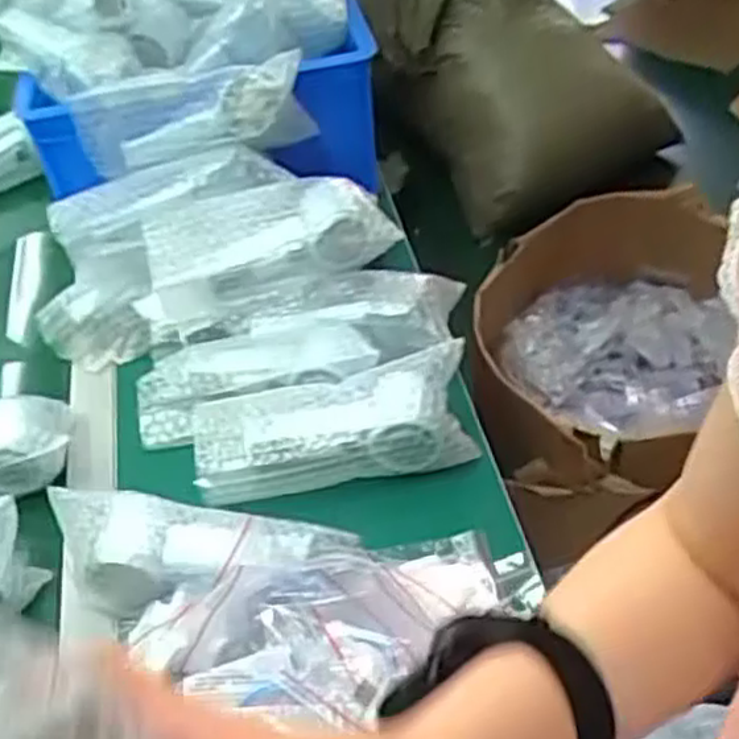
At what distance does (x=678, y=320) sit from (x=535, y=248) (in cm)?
27.6

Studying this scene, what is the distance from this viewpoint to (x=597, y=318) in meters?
1.485

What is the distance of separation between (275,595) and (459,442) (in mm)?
216

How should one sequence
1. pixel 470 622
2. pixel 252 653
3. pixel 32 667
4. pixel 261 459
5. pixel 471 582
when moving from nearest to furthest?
pixel 32 667, pixel 470 622, pixel 252 653, pixel 471 582, pixel 261 459

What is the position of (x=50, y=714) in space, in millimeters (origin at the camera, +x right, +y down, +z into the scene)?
(-85, 92, 235)

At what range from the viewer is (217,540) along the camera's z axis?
0.624m

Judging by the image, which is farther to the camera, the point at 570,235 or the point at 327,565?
the point at 570,235

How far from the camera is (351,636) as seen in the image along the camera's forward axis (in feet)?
1.714

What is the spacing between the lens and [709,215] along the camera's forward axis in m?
1.481

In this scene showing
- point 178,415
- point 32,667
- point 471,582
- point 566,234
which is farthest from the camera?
point 566,234

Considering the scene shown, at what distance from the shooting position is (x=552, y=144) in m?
1.994

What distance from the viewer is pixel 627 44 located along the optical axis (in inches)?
98.14

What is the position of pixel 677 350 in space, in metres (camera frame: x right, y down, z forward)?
(0.481, -0.028, 1.442)

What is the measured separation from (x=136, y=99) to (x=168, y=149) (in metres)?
0.049

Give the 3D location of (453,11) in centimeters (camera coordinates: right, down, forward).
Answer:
(16.4, -70.5, 184.9)

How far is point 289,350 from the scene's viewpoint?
0.747 meters

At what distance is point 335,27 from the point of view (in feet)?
2.945

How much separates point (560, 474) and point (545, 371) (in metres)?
0.278

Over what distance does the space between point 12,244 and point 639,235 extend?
0.968m

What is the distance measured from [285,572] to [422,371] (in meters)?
0.206

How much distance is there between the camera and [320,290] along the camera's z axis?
2.598 ft

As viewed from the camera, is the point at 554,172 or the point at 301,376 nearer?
the point at 301,376

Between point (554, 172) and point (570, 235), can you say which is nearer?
point (570, 235)
